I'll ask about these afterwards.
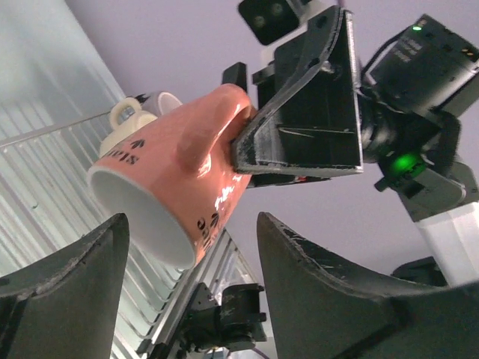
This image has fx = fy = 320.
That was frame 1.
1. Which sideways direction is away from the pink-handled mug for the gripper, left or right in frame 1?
Right.
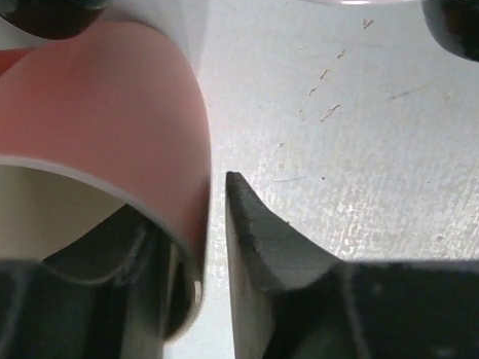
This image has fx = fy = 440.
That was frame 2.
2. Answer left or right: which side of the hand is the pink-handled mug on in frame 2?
Left.
